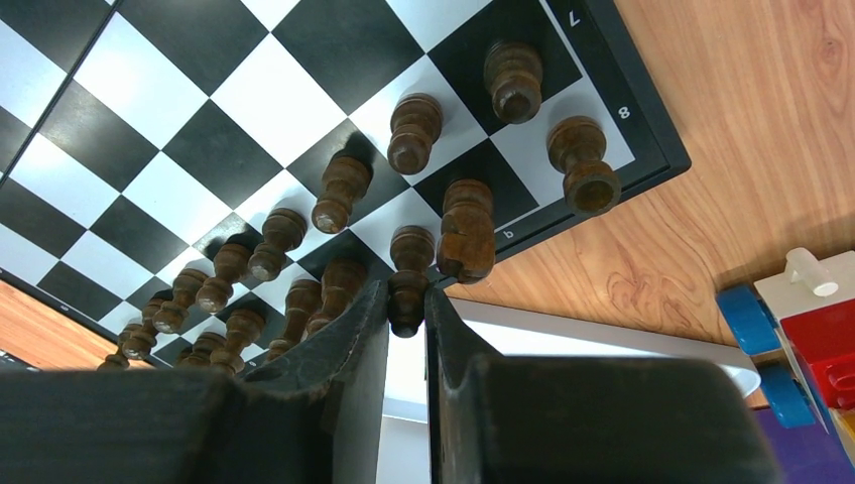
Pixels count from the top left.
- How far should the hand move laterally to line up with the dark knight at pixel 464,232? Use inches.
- Right 0.7 inches
